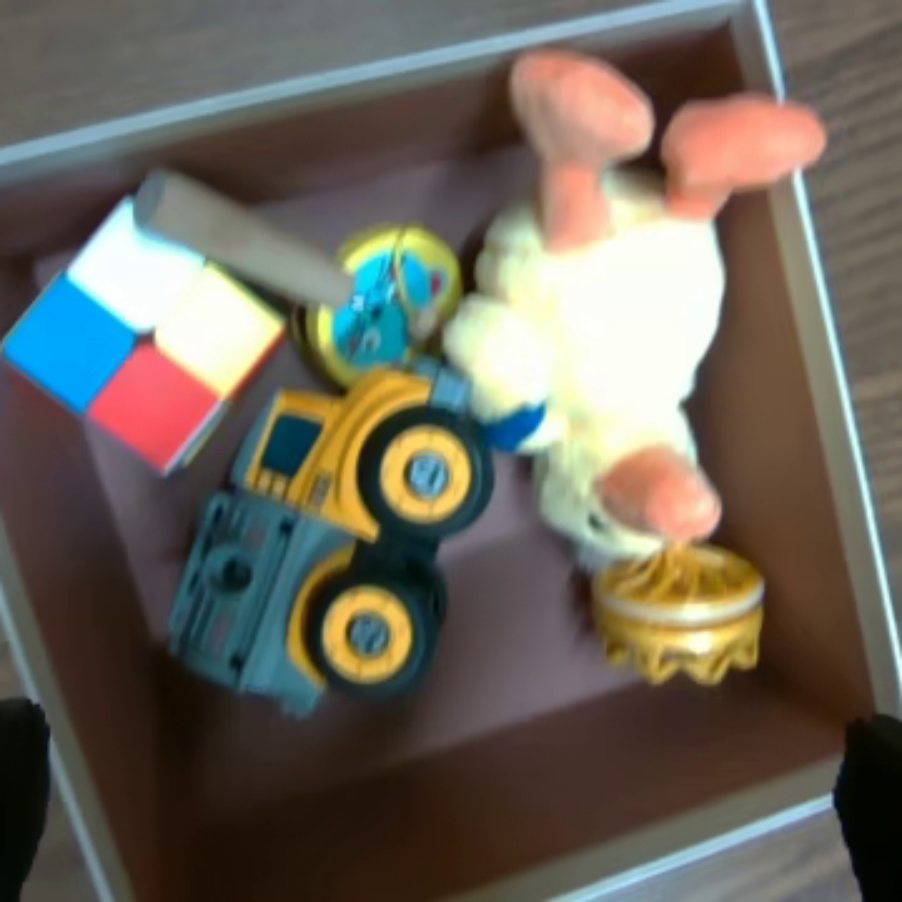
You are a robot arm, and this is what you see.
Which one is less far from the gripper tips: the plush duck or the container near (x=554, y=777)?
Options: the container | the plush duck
the plush duck
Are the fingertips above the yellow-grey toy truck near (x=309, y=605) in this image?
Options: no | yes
no
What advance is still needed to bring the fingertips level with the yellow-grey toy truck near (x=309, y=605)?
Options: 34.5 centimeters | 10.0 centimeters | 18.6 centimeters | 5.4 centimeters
10.0 centimeters
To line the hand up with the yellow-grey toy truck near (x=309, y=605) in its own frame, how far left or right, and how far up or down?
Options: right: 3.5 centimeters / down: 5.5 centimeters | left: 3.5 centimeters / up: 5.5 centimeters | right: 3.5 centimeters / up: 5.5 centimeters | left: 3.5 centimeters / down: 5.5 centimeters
left: 3.5 centimeters / down: 5.5 centimeters
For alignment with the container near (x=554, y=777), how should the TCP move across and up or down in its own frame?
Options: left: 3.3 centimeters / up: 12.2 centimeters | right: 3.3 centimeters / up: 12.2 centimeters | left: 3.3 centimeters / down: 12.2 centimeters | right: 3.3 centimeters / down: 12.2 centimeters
right: 3.3 centimeters / down: 12.2 centimeters
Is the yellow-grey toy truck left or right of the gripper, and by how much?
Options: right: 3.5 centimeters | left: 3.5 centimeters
left: 3.5 centimeters
